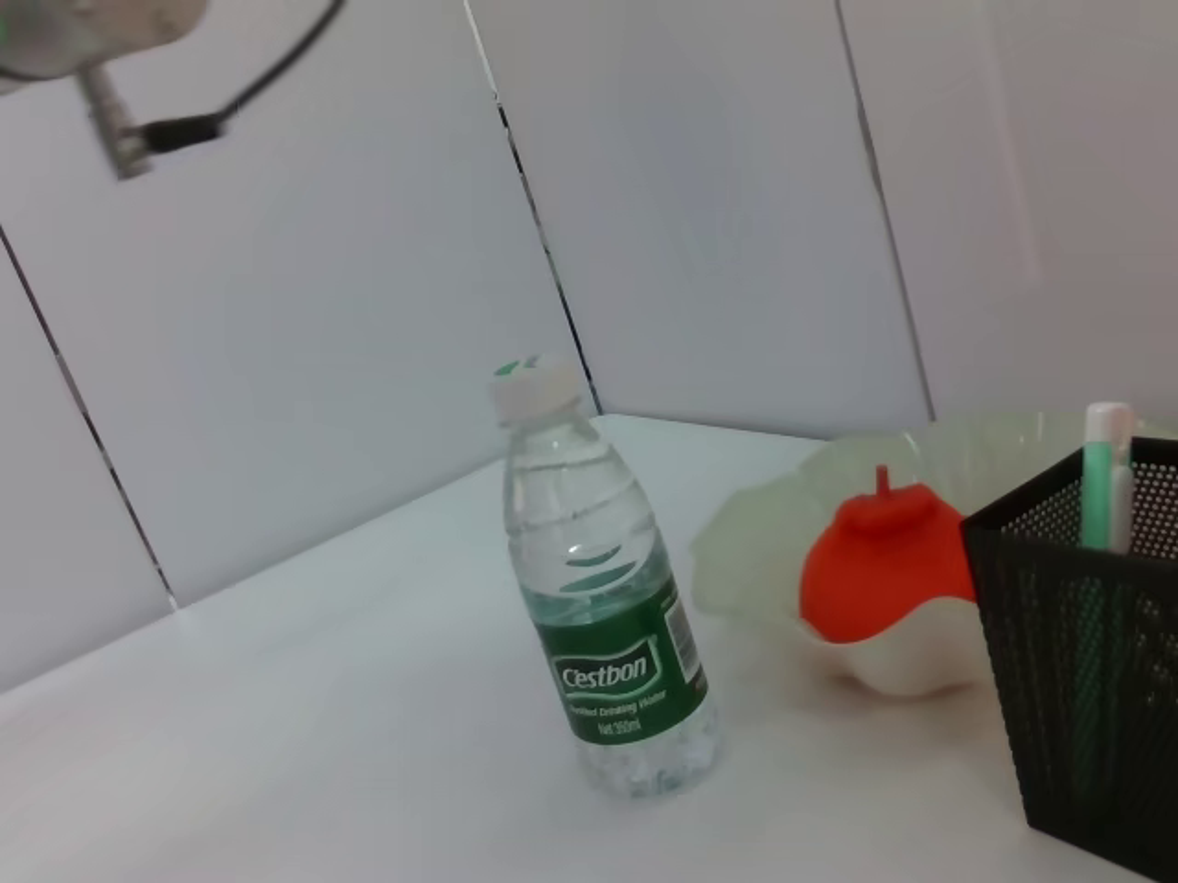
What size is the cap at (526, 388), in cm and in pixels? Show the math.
Actual size ≈ 3.4 cm
Endpoints: (492, 398), (579, 374)
Size in the image = √((579 - 492)² + (398 - 374)²) = 90 px
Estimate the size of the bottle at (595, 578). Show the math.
Actual size ≈ 17.9 cm
Endpoints: (526, 360), (664, 791)
Size in the image = √((664 - 526)² + (791 - 360)²) = 453 px
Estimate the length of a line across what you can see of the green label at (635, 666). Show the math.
Actual size ≈ 5.7 cm
Endpoints: (560, 693), (695, 645)
Size in the image = √((695 - 560)² + (693 - 645)²) = 143 px
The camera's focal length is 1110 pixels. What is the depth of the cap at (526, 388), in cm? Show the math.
Distance = focal length · actual size / size in the image = 1110 · 3.4 / 90 = 41.9 cm
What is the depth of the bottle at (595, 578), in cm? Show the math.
Distance = focal length · actual size / size in the image = 1110 · 17.9 / 453 = 43.9 cm
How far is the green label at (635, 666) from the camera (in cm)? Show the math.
Distance = focal length · actual size / size in the image = 1110 · 5.7 / 143 = 44.2 cm
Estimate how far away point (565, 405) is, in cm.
42.2
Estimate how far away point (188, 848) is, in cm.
52.4
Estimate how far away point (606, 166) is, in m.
0.89
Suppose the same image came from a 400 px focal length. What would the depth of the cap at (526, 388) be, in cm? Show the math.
Distance = focal length · actual size / size in the image = 400 · 3.4 / 90 = 15.1 cm
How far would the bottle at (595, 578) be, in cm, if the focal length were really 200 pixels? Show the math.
Distance = focal length · actual size / size in the image = 200 · 17.9 / 453 = 7.9 cm
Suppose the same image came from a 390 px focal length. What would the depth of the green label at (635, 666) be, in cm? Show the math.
Distance = focal length · actual size / size in the image = 390 · 5.7 / 143 = 15.5 cm
